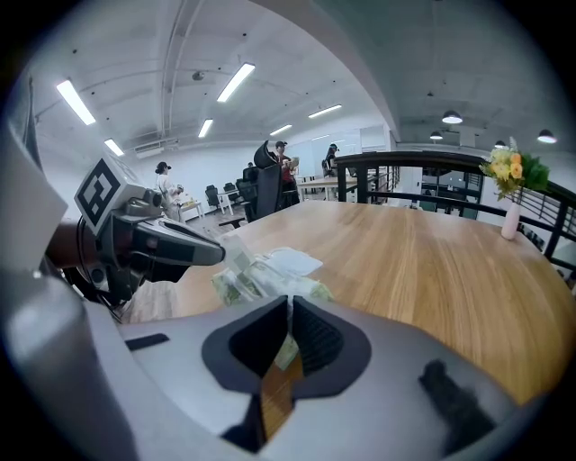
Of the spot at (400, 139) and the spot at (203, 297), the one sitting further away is the spot at (400, 139).
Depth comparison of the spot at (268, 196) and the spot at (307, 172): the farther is the spot at (307, 172).
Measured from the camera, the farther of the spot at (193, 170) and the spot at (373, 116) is the spot at (193, 170).
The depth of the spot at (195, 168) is 4.4m.
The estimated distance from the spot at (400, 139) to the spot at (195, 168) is 8.2m.
